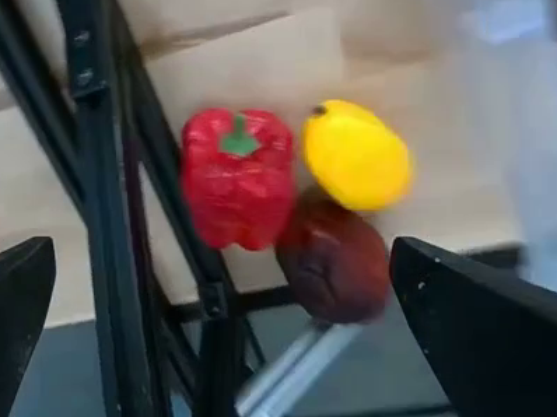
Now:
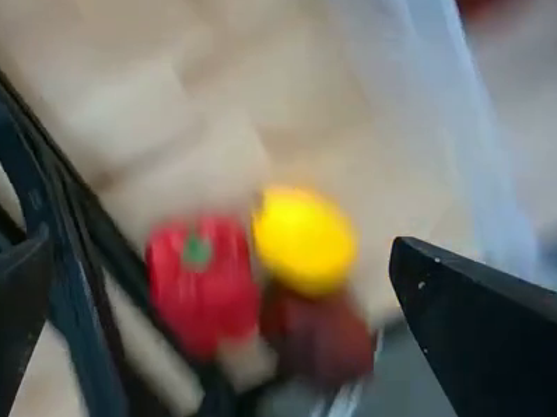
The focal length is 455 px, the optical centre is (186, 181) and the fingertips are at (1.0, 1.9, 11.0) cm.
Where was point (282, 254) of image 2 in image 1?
[328, 169]
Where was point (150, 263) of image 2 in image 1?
[185, 147]
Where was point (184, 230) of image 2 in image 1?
[229, 119]
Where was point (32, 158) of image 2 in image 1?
out of view
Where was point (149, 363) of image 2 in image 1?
[158, 246]
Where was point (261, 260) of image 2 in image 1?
[307, 167]
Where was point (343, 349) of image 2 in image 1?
[364, 280]
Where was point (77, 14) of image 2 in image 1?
out of view
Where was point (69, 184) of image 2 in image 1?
[120, 34]
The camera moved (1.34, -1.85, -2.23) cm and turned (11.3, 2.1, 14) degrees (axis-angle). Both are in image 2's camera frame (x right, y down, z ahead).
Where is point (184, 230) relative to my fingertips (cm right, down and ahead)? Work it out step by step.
Match in image 1: (229, 119)
Lens distortion: small
With the camera's turn undone = (229, 119) rotated by (-11.3, -2.1, -14) degrees = (207, 202)
Parallax in y = 202 - 230 = -28 px
Pixels from centre = 202 - 181 = 21 px
Depth = (focal length * move down - pixels from centre * move ahead) / parallax = (455 * (-1.85) - 21 * (-2.23)) / (-28) = (-841.75 - (-46.83)) / (-28) = -794.92 / (-28) = 28.4 cm
Right of the camera = (x - centre x) * depth / focal length = (184 - 186) * 28.4 / 455 = -0.1 cm
Down from the camera = (y - centre y) * depth / focal length = (230 - 181) * 28.4 / 455 = 3.1 cm
From the fingertips = (right, down, depth) - fingertips = (-0.1, 3.1, 28.4) - (1.0, 1.9, 11.0) = (-1.1, 1.2, 17.4) cm
Between the fingers? no
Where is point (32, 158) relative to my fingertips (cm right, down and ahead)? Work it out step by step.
Match in image 1: out of view, so can't triangulate
Depth by eye ≈ 23.1 cm
Right of the camera = (x - centre x) * depth / focal length = (32 - 186) * 23.1 / 455 = -7.8 cm
Down from the camera = (y - centre y) * depth / focal length = (158 - 181) * 23.1 / 455 = -1.2 cm
From the fingertips = (right, down, depth) - fingertips = (-7.8, -1.2, 23.1) - (1.0, 1.9, 11.0) = (-8.8, -3.1, 12.1) cm
Between the fingers? no
